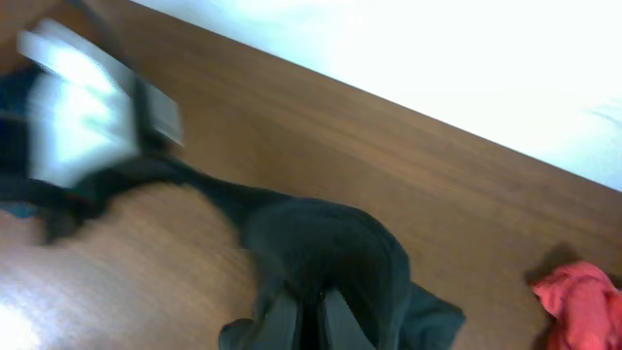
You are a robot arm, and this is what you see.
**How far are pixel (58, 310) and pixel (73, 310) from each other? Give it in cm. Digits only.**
2.3

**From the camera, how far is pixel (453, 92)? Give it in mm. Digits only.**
535

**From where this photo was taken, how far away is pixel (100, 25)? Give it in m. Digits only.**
0.768

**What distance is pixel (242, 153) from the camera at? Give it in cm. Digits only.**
59.1

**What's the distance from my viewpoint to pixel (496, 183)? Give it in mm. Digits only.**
542

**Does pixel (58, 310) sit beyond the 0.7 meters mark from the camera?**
No

